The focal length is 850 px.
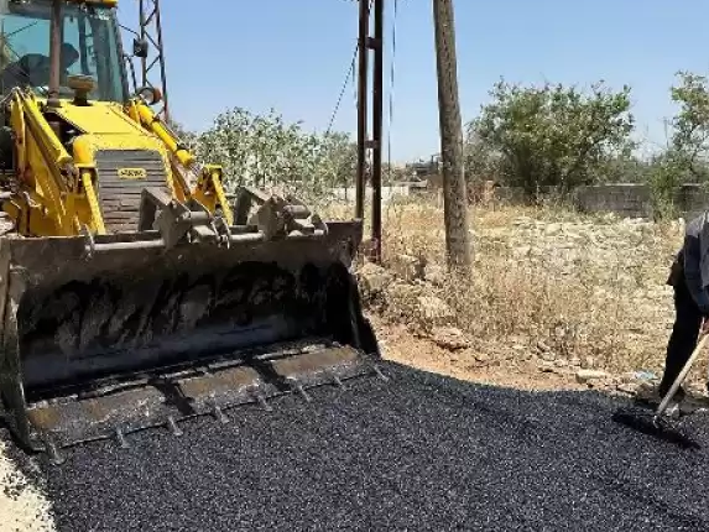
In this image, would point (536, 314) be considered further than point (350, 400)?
Yes

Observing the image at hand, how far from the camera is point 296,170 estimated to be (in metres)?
12.7

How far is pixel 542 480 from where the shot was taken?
4.28 metres

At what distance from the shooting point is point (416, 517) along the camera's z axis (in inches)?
151

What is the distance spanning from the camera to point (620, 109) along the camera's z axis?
65.1ft

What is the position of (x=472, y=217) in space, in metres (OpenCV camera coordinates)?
(2.16, -0.90, 15.72)

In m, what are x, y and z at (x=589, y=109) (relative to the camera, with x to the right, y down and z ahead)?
(5.48, -3.66, 19.90)

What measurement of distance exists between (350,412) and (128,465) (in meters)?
1.36

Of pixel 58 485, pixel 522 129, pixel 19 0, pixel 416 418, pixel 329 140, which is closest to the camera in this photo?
pixel 58 485

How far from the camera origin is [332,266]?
19.2ft

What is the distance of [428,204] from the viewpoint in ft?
52.9

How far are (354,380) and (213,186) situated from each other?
176 cm

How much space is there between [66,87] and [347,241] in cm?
251

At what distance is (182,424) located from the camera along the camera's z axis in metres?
4.69

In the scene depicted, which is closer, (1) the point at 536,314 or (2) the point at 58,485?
(2) the point at 58,485

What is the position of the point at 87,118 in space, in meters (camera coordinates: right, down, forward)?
(-1.90, -1.05, 5.95)

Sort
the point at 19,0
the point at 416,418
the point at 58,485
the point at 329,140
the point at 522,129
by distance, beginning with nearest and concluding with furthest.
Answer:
the point at 58,485, the point at 416,418, the point at 19,0, the point at 329,140, the point at 522,129

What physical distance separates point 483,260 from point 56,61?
5.55 m

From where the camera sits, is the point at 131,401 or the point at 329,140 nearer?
the point at 131,401

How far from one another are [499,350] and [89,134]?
362 cm

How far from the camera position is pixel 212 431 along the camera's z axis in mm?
4656

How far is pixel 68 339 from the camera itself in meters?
4.89

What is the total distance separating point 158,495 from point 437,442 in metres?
1.52
